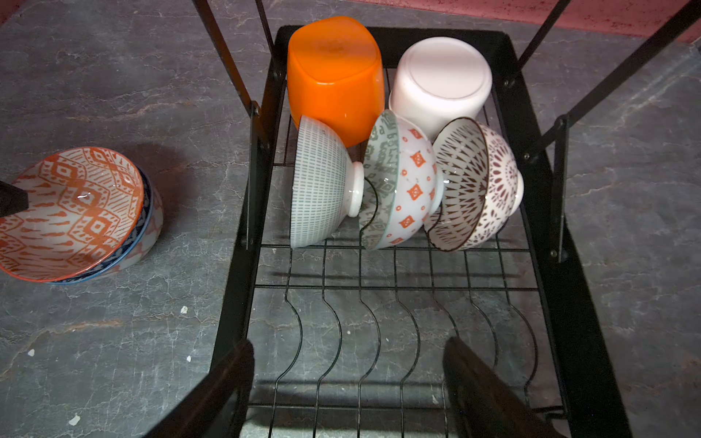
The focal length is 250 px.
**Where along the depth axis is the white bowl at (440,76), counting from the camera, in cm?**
25.8 cm

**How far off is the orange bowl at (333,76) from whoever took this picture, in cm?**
22.6 cm

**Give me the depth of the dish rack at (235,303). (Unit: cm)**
20.0 cm

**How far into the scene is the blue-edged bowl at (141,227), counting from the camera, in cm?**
22.0 cm

